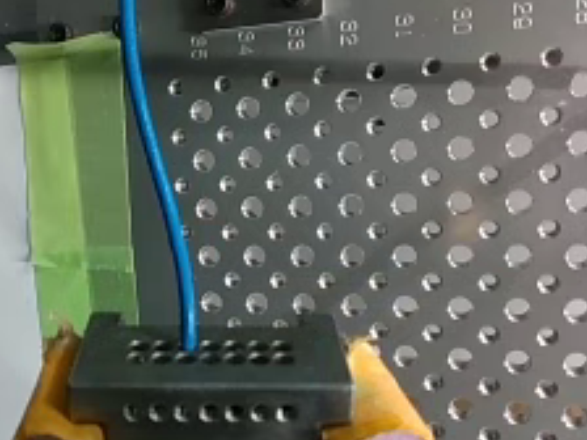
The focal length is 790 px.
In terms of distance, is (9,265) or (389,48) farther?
(9,265)

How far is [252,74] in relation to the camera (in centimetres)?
31.6

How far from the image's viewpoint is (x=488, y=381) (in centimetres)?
31.4

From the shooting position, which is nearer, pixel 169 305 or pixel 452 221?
pixel 452 221

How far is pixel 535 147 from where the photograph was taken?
29.6 centimetres

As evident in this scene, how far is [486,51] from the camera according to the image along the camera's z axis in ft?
0.971

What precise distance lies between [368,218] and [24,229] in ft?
0.509

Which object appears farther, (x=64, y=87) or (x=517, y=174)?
(x=64, y=87)

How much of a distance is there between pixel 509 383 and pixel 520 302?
0.103ft

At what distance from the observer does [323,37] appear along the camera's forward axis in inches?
12.12

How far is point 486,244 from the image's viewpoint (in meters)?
0.304

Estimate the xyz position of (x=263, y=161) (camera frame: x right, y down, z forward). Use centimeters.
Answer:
(-1.2, -2.4, 31.9)

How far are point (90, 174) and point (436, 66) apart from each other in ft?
0.487

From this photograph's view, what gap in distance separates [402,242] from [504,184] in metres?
0.042

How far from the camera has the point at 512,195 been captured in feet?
0.987

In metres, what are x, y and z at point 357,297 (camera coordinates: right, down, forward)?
(0.026, 0.031, 0.320)

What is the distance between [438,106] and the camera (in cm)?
30.2
